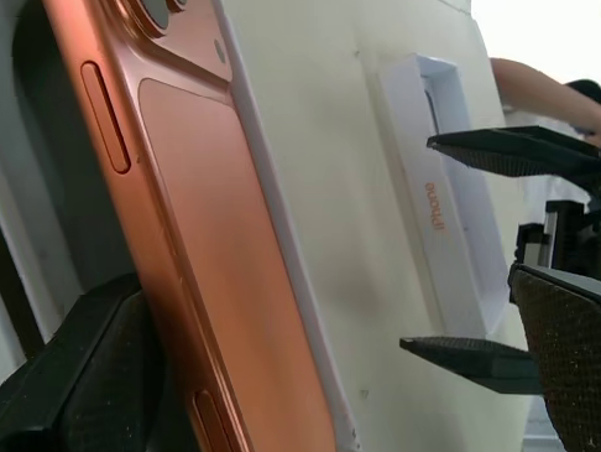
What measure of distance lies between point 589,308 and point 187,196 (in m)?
0.066

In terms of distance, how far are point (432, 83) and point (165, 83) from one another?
313 mm

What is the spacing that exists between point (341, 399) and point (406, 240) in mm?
134

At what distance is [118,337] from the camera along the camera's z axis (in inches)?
2.72

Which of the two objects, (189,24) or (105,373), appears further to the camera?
(189,24)

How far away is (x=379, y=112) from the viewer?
11.54 inches

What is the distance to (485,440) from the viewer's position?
1.092ft

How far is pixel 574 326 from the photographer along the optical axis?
0.078m

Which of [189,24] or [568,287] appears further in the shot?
[189,24]

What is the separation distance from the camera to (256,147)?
0.535 feet

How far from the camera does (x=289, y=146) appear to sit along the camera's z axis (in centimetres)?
19.9

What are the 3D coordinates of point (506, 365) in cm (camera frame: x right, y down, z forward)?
(7.2, 4.9, 16.9)

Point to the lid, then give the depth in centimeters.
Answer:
[438, 204], 30.6 centimeters

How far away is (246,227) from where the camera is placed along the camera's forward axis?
0.112 m

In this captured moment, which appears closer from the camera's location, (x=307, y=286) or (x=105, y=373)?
(x=105, y=373)

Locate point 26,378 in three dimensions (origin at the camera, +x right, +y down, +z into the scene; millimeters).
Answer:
(-34, 19, 61)

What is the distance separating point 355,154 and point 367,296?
0.075m

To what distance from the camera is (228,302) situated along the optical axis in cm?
8.8
